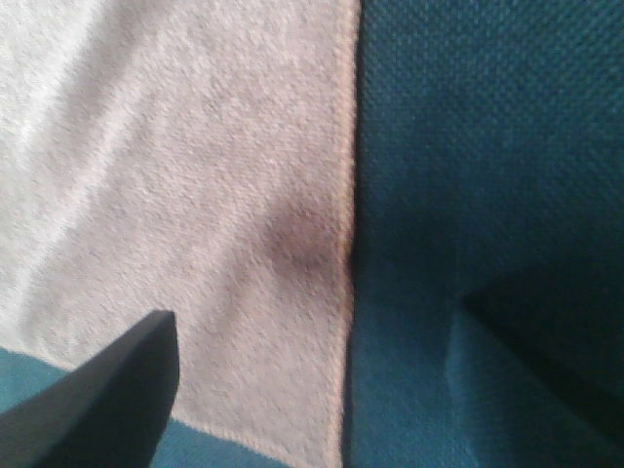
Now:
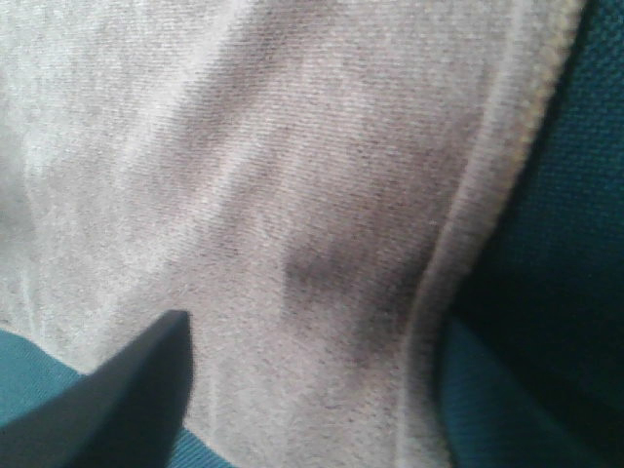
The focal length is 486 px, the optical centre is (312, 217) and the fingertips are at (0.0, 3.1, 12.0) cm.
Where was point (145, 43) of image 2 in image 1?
[30, 31]
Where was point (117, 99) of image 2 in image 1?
[12, 87]
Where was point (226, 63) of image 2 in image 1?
[93, 40]
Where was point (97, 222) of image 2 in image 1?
[8, 204]
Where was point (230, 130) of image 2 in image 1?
[106, 100]
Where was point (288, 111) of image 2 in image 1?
[151, 78]
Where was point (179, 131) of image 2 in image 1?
[64, 107]
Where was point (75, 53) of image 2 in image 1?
out of view
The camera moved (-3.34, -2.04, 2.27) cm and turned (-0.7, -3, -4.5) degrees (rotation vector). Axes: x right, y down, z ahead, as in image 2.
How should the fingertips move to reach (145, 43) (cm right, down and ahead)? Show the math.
Same point in image 1: (30, 31)
Lens distortion: small
Without the rotation = (30, 31) rotated by (0.7, 3, 4.5) degrees = (77, 9)
Disparity in x = 77 - 145 = -68 px
Pixels from centre = 77 - 312 = -235 px
Depth = (focal length × move right - pixels from centre × move ahead) / disparity = (486 × (-3.34) - (-235) × 2.27) / (-68) = (-1623.24 - (-533.45)) / (-68) = -1089.79 / (-68) = 16.0 cm
Right of the camera = (x - centre x) × depth / focal length = (145 - 312) × 16.0 / 486 = -5.5 cm
Down from the camera = (y - centre y) × depth / focal length = (43 - 217) × 16.0 / 486 = -5.7 cm
From the fingertips = (right, down, depth) - fingertips = (-5.5, -5.7, 16.0) - (0.0, 3.1, 12.0) = (-5.5, -8.8, 4.0) cm
Is that point where the fingertips would close? no
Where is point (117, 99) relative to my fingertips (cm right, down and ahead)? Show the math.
Same point in image 1: (12, 87)
Lens distortion: small
Without the rotation = (12, 87) rotated by (0.7, 3, 4.5) degrees = (56, 63)
Disparity in x = 56 - 117 = -61 px
Pixels from centre = 56 - 312 = -256 px
Depth = (focal length × move right - pixels from centre × move ahead) / disparity = (486 × (-3.34) - (-256) × 2.27) / (-61) = (-1623.24 - (-581.12)) / (-61) = -1042.12 / (-61) = 17.1 cm
Right of the camera = (x - centre x) × depth / focal length = (117 - 312) × 17.1 / 486 = -6.9 cm
Down from the camera = (y - centre y) × depth / focal length = (99 - 217) × 17.1 / 486 = -4.2 cm
From the fingertips = (right, down, depth) - fingertips = (-6.9, -4.2, 17.1) - (0.0, 3.1, 12.0) = (-6.9, -7.3, 5.1) cm
Is that point where the fingertips would close? no
